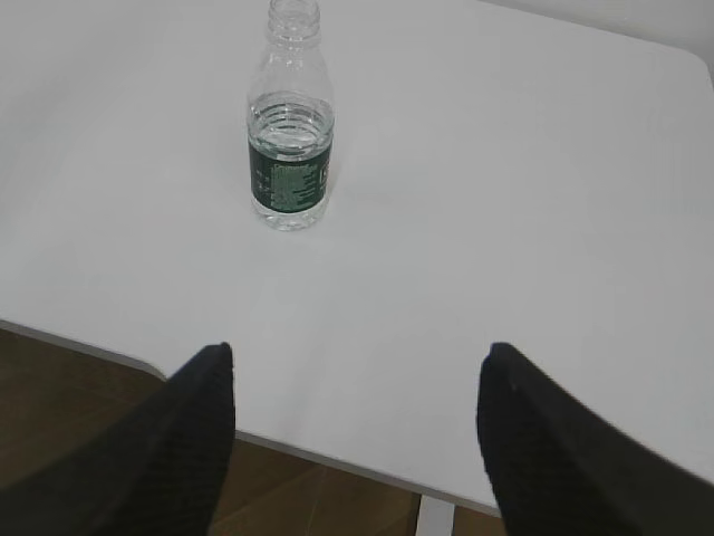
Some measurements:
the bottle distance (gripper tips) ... 26.3 cm.
